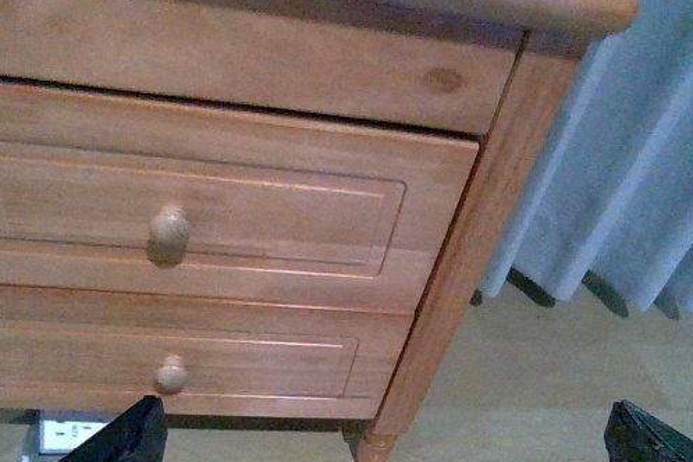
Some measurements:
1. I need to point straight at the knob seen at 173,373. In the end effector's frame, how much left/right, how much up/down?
14cm left and 21cm down
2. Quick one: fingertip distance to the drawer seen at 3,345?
42cm
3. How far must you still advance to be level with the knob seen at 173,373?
29cm
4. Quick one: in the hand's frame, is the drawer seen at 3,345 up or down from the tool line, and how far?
17cm down
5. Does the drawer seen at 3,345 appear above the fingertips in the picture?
yes
